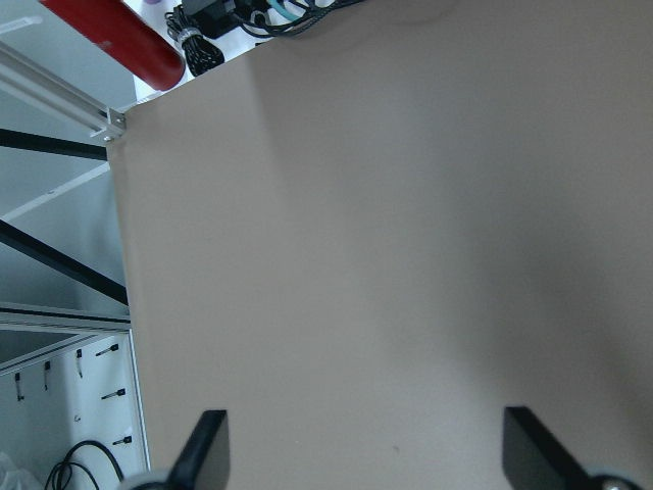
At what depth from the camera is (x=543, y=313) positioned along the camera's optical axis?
0.396 m

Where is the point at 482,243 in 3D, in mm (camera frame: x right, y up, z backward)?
(138, 4, -422)

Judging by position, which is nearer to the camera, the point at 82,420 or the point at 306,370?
the point at 306,370

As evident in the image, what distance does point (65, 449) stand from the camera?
4.121ft

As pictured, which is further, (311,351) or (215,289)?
(215,289)

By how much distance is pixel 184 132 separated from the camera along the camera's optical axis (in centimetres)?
54.7

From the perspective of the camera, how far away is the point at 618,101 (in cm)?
40.8

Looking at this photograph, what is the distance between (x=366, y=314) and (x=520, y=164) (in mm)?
194

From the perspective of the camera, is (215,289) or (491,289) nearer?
(491,289)

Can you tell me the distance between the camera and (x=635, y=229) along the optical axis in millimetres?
386

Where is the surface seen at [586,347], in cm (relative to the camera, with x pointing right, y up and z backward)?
(20.8, -8.0, -38.1)

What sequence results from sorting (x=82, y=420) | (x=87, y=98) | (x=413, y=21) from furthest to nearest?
(x=82, y=420), (x=87, y=98), (x=413, y=21)

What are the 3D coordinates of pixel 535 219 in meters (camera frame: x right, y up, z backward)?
(0.181, 0.024, -0.412)

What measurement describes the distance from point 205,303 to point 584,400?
14.15 inches

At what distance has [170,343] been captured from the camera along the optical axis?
0.504 m

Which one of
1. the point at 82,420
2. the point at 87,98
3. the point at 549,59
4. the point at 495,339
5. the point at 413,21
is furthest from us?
the point at 82,420

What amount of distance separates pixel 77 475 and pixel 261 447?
105.0 centimetres

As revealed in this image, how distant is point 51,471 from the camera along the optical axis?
1.254 meters

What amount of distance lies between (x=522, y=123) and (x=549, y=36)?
8.7 cm

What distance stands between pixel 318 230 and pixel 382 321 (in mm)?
110

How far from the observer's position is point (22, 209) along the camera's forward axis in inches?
61.37

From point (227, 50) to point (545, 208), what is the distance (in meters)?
0.452

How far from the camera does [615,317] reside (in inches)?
14.89
